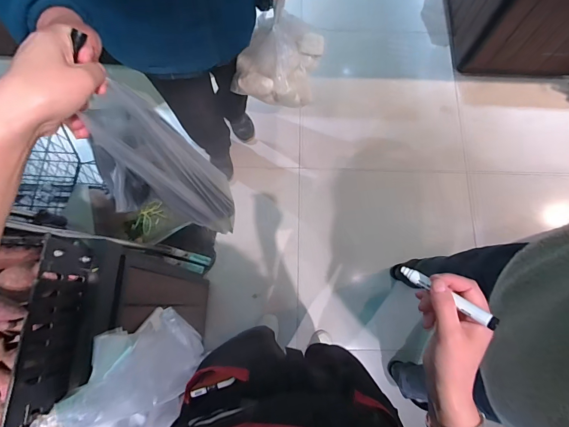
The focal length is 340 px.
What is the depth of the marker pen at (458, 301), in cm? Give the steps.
Edge pixels: (399, 268), (497, 325)
Real size parallel to the image plane ≈ 12.6 cm
Size in the image = √((497 - 399)² + (325 - 268)²) = 113 px
Distance = focal length × real size / size in the image = 340 × 12.6 / 113 = 37.9 cm
